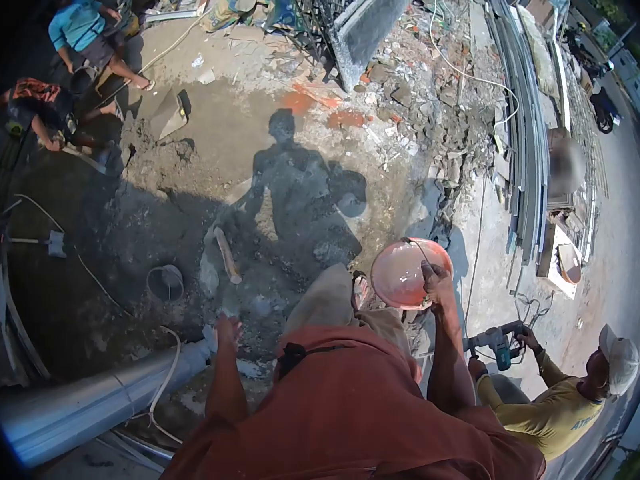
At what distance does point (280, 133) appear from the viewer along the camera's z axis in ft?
4.930

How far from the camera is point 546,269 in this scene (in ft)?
4.315

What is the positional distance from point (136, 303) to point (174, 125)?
1.266 metres

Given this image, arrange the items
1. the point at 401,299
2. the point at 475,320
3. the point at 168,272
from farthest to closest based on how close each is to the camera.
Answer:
the point at 475,320
the point at 168,272
the point at 401,299

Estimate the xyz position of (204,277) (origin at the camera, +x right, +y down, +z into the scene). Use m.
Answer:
(-0.695, 0.222, 1.356)

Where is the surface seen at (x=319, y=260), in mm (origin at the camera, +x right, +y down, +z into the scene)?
(-3, 105, 1250)

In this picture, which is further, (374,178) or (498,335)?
(374,178)

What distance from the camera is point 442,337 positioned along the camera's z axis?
1.393ft

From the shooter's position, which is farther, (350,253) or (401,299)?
(350,253)

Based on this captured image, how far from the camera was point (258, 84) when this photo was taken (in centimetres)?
146.8

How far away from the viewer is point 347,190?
1412 millimetres

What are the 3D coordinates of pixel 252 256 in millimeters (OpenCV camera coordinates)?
(-336, 78, 1199)

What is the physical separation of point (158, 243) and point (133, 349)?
0.859 metres

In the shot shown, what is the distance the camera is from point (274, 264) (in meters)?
1.183

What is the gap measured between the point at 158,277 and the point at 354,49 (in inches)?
70.77

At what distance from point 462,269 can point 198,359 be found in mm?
1671

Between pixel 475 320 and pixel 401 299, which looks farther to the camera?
pixel 475 320

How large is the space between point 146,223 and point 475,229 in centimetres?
206.1

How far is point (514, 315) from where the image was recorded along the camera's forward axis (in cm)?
140.1

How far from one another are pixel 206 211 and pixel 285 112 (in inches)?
32.21

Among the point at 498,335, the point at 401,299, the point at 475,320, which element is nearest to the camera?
the point at 401,299

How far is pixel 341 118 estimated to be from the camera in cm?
146.4

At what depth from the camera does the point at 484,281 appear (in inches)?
54.28
